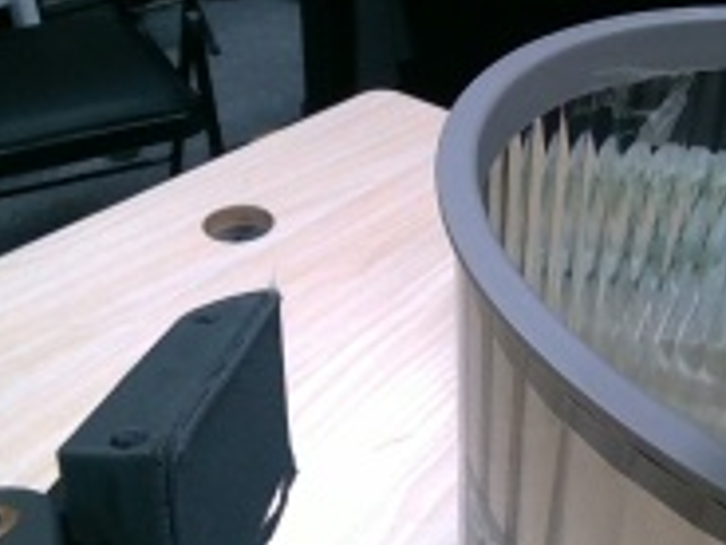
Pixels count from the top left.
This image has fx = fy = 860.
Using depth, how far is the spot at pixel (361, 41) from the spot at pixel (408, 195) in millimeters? 1175
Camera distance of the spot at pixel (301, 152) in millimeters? 717
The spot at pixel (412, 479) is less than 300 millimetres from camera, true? Nope
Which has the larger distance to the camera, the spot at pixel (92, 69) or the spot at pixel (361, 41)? spot at pixel (361, 41)
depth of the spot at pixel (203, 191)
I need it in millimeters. 667
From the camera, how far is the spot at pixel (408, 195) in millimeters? 658
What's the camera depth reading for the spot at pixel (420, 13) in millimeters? 1666
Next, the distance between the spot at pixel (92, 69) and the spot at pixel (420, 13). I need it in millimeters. 622
